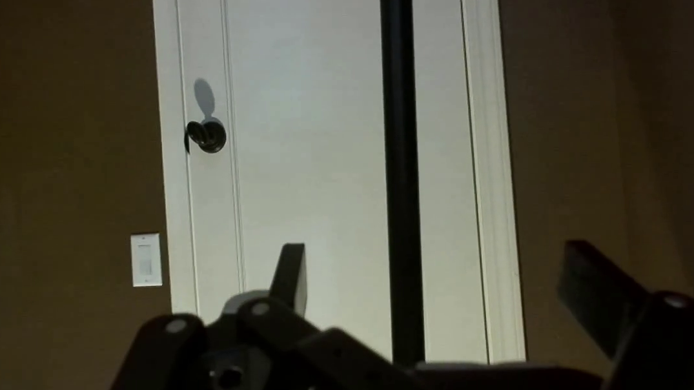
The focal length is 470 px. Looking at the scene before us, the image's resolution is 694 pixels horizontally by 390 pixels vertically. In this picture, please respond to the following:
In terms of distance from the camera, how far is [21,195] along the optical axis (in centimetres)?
114.7

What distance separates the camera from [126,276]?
3.492 feet

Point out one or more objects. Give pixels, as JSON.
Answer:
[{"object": "pole", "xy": [401, 161]}]

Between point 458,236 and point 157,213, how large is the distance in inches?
25.52

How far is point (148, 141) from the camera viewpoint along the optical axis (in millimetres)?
1056

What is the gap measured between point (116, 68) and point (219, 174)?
36.0cm

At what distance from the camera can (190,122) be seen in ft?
3.272

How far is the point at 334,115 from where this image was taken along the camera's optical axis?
93.8cm

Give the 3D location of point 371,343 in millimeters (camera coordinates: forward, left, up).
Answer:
(911, -47, -288)

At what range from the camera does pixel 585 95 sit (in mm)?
825

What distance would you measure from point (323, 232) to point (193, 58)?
0.472 meters

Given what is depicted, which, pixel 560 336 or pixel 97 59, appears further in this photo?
pixel 97 59

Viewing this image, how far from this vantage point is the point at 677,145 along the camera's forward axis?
692mm

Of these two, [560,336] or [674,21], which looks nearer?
[674,21]

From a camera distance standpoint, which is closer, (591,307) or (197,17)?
(591,307)

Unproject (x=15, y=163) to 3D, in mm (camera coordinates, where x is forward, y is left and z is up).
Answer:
(1153, 808, 76)

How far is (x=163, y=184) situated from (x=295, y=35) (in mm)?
433

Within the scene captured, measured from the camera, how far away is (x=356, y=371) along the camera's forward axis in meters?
0.085
